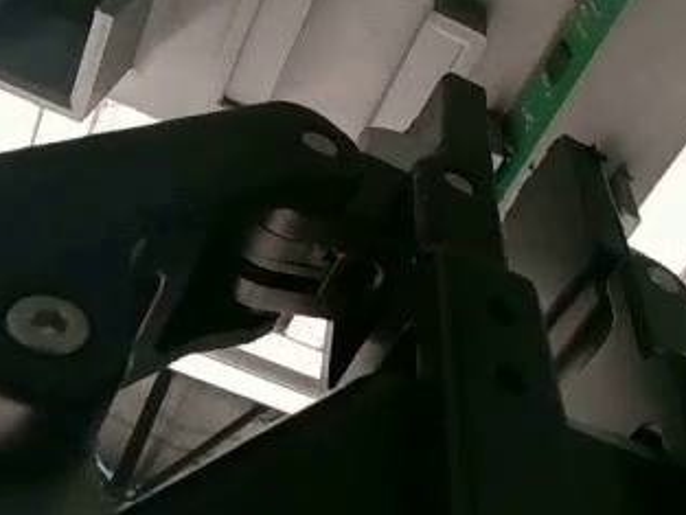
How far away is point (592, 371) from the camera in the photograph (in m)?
0.12

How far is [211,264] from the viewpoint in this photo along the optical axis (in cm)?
10.7

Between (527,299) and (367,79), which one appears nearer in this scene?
(527,299)

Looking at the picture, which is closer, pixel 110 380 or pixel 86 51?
pixel 110 380

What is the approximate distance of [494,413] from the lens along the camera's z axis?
78 mm

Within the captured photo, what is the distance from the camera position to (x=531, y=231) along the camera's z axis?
0.14 m

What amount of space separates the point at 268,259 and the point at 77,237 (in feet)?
0.10

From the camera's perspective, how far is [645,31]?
0.24m

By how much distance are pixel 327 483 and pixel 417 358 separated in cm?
2.2

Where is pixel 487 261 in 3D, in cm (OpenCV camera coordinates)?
(1.7, 0.0, 9.8)

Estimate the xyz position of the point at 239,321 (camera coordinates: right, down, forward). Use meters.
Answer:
(-0.012, 0.008, 0.111)

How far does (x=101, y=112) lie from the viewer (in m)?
0.28

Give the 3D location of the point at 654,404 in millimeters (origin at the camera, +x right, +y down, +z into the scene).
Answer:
(35, 17, 97)

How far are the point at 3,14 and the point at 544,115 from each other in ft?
0.48

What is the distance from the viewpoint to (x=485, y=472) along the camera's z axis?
7.2cm

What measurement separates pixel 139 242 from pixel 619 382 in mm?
60

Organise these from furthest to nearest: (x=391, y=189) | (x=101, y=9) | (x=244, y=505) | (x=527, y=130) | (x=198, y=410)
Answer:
1. (x=198, y=410)
2. (x=527, y=130)
3. (x=101, y=9)
4. (x=391, y=189)
5. (x=244, y=505)

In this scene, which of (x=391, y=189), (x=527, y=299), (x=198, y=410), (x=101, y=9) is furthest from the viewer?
(x=198, y=410)

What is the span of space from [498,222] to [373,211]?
1.7cm

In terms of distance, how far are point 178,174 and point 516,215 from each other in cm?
7.3

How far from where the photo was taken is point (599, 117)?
0.831ft

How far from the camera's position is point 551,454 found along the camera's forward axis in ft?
0.25
